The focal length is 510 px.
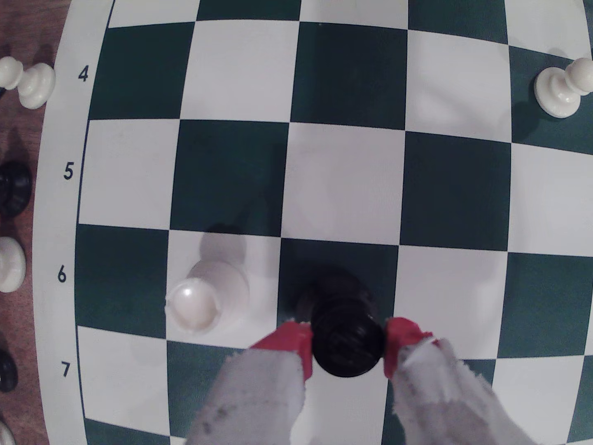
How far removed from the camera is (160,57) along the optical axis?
16.3cm

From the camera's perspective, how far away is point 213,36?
0.162m

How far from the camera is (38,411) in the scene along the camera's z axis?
16.5cm

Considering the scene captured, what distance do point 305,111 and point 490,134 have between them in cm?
6.1

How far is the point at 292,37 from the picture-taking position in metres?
0.161

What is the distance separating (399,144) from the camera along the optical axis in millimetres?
158

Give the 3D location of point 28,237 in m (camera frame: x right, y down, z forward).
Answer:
(-0.103, 0.005, 0.166)

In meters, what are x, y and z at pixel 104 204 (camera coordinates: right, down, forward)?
(-0.067, -0.006, 0.163)

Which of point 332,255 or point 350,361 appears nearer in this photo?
point 350,361

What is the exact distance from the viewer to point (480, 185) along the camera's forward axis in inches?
6.13

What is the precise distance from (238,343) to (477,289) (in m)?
0.079

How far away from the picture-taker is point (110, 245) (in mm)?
163

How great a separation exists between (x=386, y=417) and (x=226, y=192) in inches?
3.56

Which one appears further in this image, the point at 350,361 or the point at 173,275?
the point at 173,275

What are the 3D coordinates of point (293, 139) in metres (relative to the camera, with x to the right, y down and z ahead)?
(-0.001, -0.026, 0.160)

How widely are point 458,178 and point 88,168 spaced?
12.6 centimetres

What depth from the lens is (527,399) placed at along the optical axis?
6.01 inches

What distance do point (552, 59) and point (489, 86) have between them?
1.20 inches

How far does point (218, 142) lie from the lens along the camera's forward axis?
16.1 centimetres

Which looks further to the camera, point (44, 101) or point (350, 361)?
point (44, 101)

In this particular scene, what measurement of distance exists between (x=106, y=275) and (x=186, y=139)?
0.054 metres
